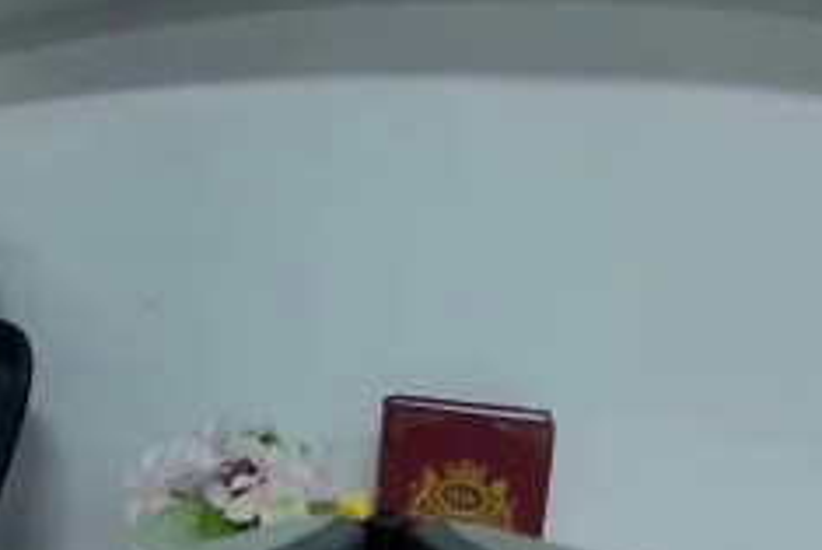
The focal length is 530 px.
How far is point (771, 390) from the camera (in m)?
0.48
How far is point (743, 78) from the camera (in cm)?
50.4
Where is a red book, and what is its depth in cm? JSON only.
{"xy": [452, 460], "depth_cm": 45.5}
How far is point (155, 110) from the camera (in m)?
0.65
